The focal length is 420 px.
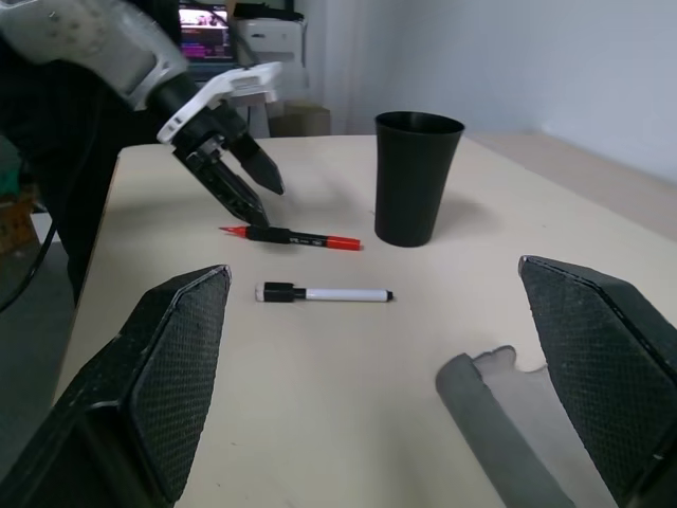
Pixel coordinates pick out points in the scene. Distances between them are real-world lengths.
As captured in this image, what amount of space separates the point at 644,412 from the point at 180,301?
2.98 inches

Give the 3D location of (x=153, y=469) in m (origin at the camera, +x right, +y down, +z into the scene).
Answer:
(-0.027, 0.032, 0.062)

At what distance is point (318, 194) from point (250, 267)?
0.540 feet

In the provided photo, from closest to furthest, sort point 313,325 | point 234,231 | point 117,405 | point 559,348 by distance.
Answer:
point 117,405
point 559,348
point 313,325
point 234,231

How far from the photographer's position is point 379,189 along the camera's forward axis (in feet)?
1.31

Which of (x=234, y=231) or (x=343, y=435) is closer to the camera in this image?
(x=343, y=435)

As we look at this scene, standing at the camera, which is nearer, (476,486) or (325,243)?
(476,486)

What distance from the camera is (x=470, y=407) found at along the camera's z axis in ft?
0.74

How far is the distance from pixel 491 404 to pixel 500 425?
12 mm

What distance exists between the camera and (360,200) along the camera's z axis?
49.7 centimetres

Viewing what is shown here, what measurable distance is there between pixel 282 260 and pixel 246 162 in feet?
0.35

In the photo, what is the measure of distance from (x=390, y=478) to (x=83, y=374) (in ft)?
0.63

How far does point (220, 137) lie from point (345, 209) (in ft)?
0.56

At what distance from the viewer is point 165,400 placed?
65 mm

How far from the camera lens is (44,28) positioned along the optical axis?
0.30 m

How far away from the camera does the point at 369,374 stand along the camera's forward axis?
27.2 cm

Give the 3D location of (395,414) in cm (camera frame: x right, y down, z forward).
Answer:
(3.6, 9.5, 24.7)

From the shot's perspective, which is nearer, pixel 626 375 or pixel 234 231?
pixel 626 375

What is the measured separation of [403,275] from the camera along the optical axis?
372 millimetres

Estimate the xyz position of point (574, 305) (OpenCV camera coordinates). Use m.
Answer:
(0.046, 0.010, 0.079)

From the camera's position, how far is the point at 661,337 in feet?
0.21

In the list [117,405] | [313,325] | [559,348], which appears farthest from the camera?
[313,325]

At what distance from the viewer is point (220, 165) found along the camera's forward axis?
1.170 feet
